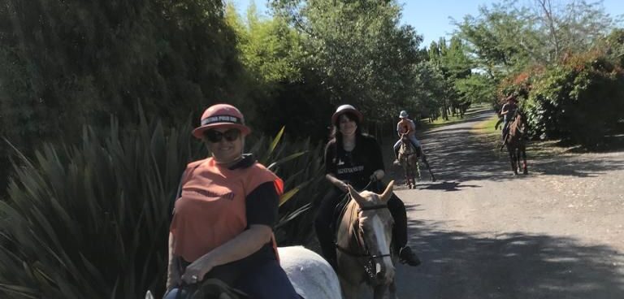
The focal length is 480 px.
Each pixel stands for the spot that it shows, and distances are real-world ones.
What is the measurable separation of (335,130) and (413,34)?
20.0m

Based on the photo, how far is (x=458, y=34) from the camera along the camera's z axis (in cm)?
3431

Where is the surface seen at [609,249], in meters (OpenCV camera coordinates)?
(4.32, 1.44, 7.02)

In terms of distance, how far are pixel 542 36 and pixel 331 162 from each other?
1022 inches

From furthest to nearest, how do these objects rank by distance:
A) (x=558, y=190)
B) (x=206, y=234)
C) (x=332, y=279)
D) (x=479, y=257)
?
(x=558, y=190) → (x=479, y=257) → (x=332, y=279) → (x=206, y=234)

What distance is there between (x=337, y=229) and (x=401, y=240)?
2.22 feet

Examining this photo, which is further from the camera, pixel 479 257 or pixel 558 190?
pixel 558 190

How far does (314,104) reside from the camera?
21609 mm

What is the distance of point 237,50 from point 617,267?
975 centimetres

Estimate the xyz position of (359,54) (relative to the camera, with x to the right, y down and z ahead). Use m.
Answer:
(2.03, -4.05, 20.69)

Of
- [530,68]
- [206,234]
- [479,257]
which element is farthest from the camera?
[530,68]

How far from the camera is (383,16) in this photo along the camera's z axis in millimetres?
22453

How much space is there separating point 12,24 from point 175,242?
6.54m

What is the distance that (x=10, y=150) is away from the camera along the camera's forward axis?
7.05m

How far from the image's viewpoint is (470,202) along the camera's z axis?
11422mm

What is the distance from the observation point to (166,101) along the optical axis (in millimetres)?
9875

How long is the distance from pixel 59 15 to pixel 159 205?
4828mm

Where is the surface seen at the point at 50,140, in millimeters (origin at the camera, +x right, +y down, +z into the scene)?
(-3797, -124, 7035)

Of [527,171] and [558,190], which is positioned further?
[527,171]

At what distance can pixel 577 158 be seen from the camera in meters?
17.2

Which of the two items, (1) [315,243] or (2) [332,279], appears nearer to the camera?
(2) [332,279]

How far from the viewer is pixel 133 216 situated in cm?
433

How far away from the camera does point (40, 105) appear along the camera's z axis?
725 centimetres
